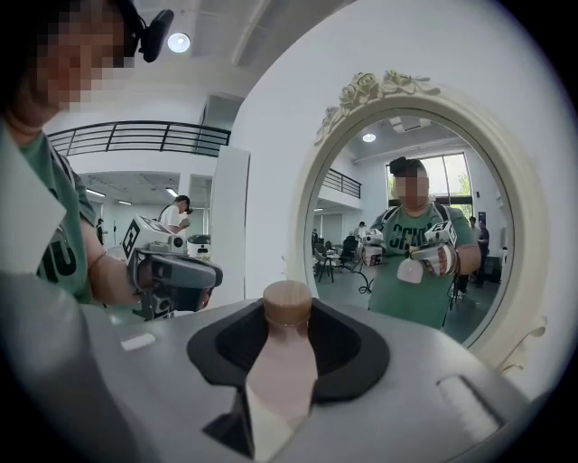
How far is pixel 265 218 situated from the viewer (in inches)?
25.53

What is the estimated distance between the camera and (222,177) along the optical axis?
870 mm

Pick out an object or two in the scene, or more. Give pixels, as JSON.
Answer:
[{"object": "small container", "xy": [282, 363]}]

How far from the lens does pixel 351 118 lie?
22.1 cm

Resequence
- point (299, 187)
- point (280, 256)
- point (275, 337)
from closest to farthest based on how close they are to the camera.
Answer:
point (275, 337) → point (299, 187) → point (280, 256)

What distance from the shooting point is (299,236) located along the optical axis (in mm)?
395

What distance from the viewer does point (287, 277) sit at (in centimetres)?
43.2

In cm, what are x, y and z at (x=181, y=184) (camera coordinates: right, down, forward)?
(-210.4, -96.1, 216.7)

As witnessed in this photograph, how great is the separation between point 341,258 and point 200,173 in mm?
3681

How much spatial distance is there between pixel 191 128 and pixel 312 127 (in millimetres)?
3558

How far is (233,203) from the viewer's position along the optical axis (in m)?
0.927

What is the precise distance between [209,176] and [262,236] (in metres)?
2.575

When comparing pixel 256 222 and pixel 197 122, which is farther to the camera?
pixel 197 122

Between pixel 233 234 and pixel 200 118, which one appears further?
pixel 200 118

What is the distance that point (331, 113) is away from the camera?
0.238m

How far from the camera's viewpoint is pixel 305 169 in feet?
1.108

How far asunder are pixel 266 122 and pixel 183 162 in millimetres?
2544

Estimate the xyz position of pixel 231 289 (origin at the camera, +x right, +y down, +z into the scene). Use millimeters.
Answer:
(-435, 422, 943)
